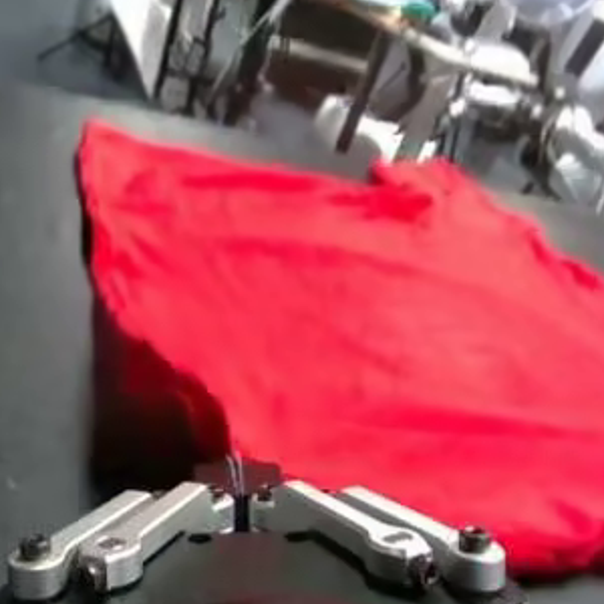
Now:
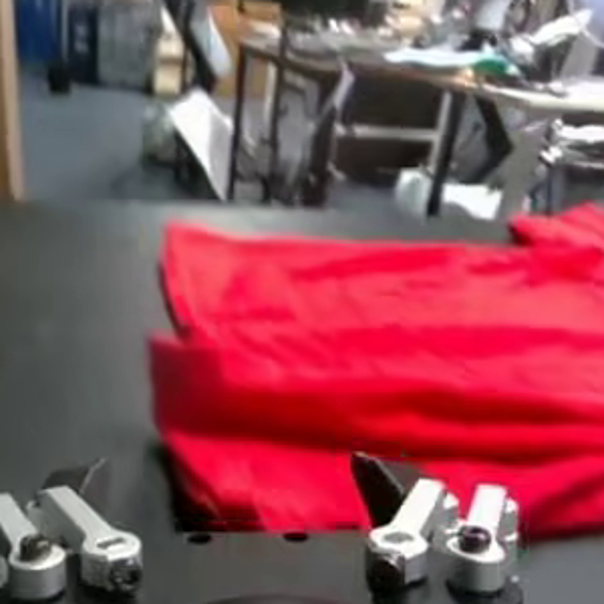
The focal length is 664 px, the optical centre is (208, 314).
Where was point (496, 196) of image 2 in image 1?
[399, 137]
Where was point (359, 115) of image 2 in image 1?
[295, 32]
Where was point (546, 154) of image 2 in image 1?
[453, 105]
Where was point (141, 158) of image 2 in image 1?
[73, 32]
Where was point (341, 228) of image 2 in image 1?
[234, 146]
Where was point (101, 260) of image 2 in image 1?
[27, 140]
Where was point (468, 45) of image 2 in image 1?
out of view
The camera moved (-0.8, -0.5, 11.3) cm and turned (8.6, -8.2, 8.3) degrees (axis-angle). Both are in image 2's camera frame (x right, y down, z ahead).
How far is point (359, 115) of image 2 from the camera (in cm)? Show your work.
In image 1: (295, 32)
Lens distortion: small
Corrected for the turn = (295, 32) rotated by (-8.6, 8.2, -8.3) degrees = (353, 122)
Shift in y = 122 - 115 = 7 px, too small to triangulate
Depth ~ 395.1 cm
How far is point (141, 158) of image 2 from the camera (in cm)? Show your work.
In image 1: (73, 32)
Lens distortion: small
Corrected for the turn = (73, 32) rotated by (-8.6, 8.2, -8.3) degrees = (144, 162)
Shift in y = 162 - 158 = 4 px, too small to triangulate
Depth ~ 387.8 cm
